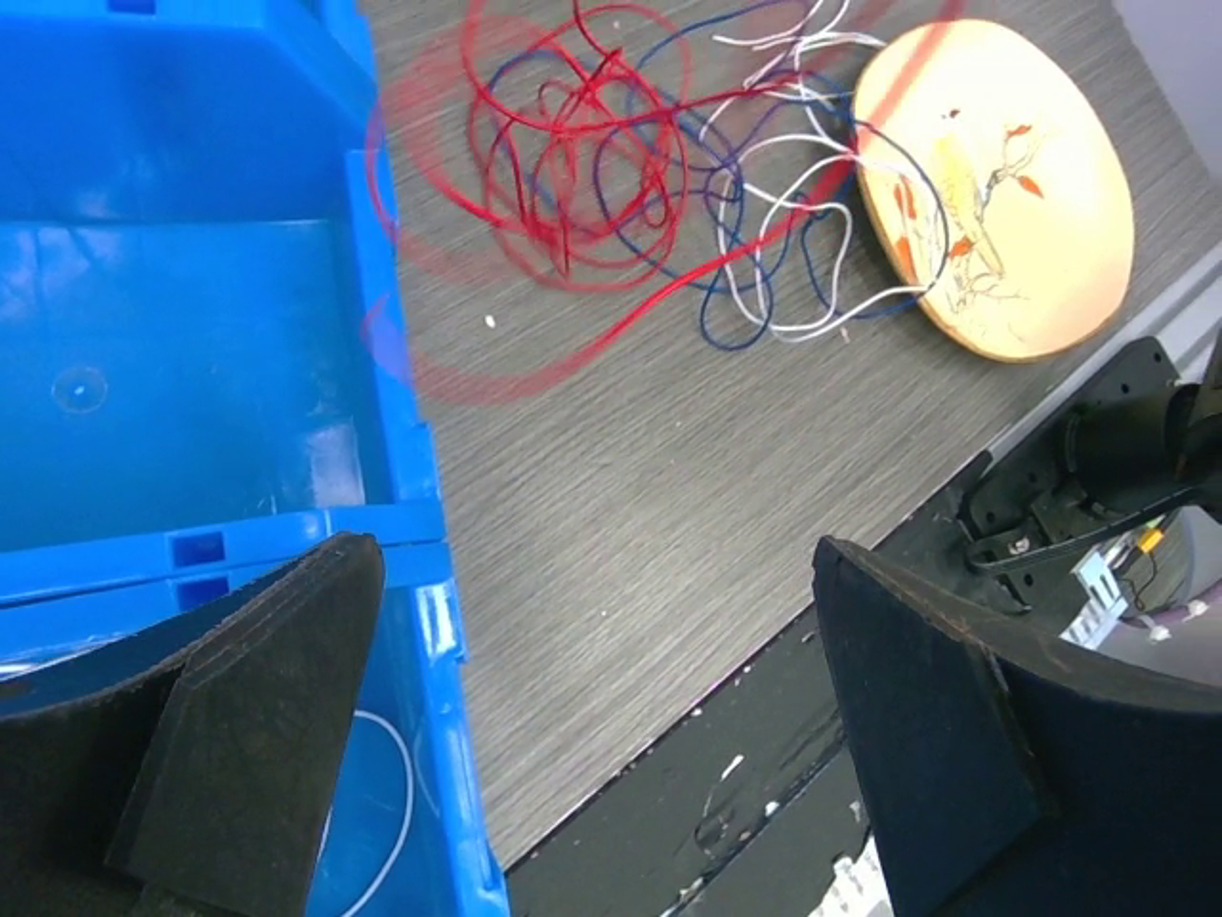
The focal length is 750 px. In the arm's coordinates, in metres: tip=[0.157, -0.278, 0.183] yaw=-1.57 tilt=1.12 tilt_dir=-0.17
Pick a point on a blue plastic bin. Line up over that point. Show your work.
Blue plastic bin: pixel (197, 258)
Going straight down, the gripper lands at: (459, 590)
Gap right in the picture ~ -0.106 m
Gap up in the picture ~ 0.122 m
Picture right, in the arm's axes = (cos(yaw), sin(yaw)) = (cos(-1.57), sin(-1.57)) = (0.001, -1.000)
Picture up, in the arm's axes = (-sin(yaw), cos(yaw)) = (1.000, 0.001)
Move = gap right * picture right + gap up * picture up = -0.106 * (0.001, -1.000) + 0.122 * (1.000, 0.001) = (0.122, 0.106) m
New position = tip + move = (0.157, -0.278) + (0.122, 0.106) = (0.279, -0.172) m
Distance to move = sqrt(0.122**2 + 0.106**2) = 0.162 m
Lined up to begin with (within 0.02 m)? 0.162 >= 0.02, so no
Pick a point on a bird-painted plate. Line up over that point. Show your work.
Bird-painted plate: pixel (1007, 138)
Going straight down, the gripper lands at: (459, 590)
Gap right in the picture ~ 0.306 m
Gap up in the picture ~ 0.268 m
Picture right, in the arm's axes = (cos(yaw), sin(yaw)) = (cos(-1.57), sin(-1.57)) = (0.001, -1.000)
Picture up, in the arm's axes = (-sin(yaw), cos(yaw)) = (1.000, 0.001)
Move = gap right * picture right + gap up * picture up = 0.306 * (0.001, -1.000) + 0.268 * (1.000, 0.001) = (0.268, -0.306) m
New position = tip + move = (0.157, -0.278) + (0.268, -0.306) = (0.425, -0.584) m
Distance to move = sqrt(0.268**2 + (-0.306)**2) = 0.407 m
Lined up to begin with (within 0.02 m)? 0.407 >= 0.02, so no
